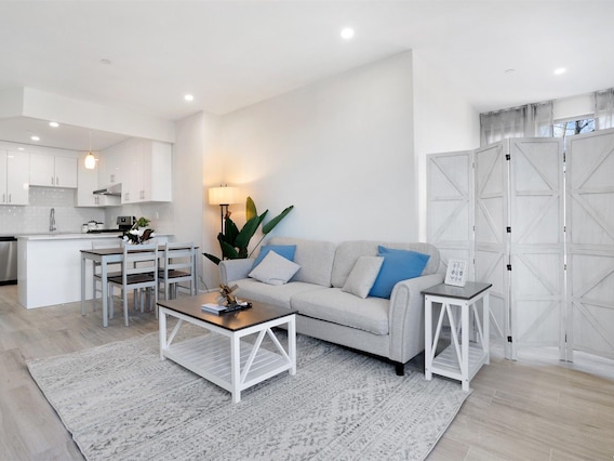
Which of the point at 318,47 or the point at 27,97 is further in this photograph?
the point at 27,97

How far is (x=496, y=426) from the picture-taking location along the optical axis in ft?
6.02

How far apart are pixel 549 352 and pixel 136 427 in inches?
126

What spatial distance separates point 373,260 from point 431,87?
82.4 inches

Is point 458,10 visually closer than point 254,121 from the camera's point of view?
Yes

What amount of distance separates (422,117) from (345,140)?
827 millimetres

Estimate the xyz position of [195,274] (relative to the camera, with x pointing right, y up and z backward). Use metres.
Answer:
(-1.43, -0.56, -4.30)

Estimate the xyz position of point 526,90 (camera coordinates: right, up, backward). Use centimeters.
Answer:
(279, 177, -425)

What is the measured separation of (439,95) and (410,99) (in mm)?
818

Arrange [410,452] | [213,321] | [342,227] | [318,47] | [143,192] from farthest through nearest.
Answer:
[143,192] > [342,227] > [318,47] > [213,321] > [410,452]

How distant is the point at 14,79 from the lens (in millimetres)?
3859

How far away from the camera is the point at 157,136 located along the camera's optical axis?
5.36m

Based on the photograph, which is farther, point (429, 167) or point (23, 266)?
point (23, 266)

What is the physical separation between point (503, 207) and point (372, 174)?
1.25 m

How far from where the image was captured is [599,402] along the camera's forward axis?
208cm

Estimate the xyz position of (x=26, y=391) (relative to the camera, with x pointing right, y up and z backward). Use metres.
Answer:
(-1.86, -1.07, -2.22)

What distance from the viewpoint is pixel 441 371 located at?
7.63ft

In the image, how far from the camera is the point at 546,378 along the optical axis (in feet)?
7.91

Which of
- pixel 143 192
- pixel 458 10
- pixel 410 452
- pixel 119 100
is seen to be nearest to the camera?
pixel 410 452

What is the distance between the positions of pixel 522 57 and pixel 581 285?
7.59ft

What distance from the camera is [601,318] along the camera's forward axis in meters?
2.56

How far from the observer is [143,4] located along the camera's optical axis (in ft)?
8.44

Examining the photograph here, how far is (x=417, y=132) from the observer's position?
3.27 m
